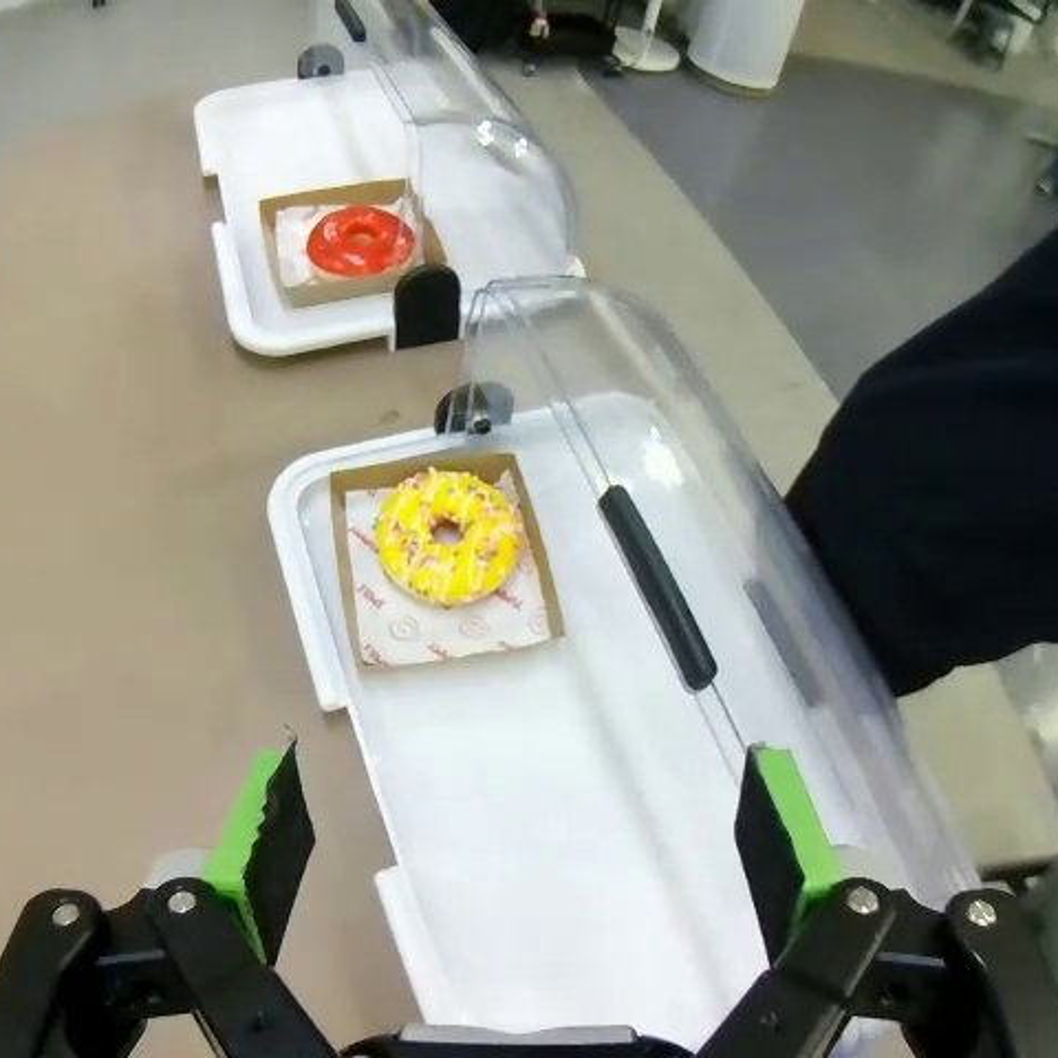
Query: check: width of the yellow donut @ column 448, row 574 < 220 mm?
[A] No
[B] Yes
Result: [B] Yes
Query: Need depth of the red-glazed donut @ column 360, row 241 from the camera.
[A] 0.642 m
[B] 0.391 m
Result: [A] 0.642 m
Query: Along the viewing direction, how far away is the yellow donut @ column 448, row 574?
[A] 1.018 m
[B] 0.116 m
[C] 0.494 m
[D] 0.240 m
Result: [C] 0.494 m
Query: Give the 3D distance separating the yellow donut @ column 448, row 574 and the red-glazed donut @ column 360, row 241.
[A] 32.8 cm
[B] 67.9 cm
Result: [A] 32.8 cm
